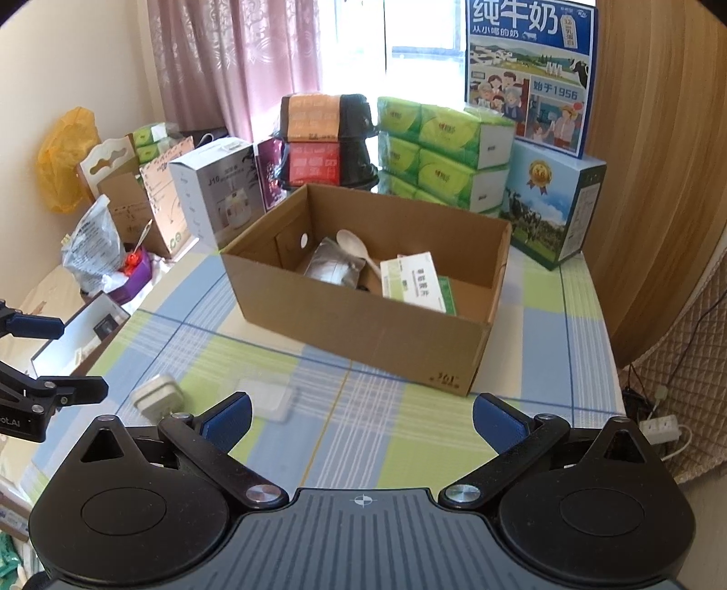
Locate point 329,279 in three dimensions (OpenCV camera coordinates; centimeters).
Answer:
(-4.7, -4.8, 47.0)

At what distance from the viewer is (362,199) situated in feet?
1.644

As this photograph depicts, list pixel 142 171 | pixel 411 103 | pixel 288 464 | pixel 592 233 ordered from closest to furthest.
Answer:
pixel 288 464 → pixel 411 103 → pixel 592 233 → pixel 142 171

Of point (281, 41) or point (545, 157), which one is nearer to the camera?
point (545, 157)

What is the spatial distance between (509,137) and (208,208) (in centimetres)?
53.0

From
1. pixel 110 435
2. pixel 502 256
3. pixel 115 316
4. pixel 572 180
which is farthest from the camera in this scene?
pixel 115 316

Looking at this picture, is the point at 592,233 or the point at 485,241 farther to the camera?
the point at 592,233

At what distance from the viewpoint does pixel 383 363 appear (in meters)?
0.407

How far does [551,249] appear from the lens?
521 mm

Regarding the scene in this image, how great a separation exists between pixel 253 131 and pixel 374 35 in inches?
29.96

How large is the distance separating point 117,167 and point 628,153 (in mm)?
1807

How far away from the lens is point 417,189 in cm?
58.9

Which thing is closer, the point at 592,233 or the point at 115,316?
the point at 592,233

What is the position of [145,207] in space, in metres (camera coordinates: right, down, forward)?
(-0.799, -0.391, 1.013)

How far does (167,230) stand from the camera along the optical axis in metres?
1.136

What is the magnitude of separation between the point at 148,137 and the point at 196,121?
20.68 inches

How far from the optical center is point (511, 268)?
0.551m

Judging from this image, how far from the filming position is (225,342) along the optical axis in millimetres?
463

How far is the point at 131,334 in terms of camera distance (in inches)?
18.74

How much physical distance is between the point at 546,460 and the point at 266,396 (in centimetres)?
37.4

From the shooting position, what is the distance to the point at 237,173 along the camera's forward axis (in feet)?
1.867

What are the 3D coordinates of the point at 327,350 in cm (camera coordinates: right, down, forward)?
(-4.6, 4.8, 44.2)

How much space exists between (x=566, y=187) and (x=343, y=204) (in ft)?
1.189
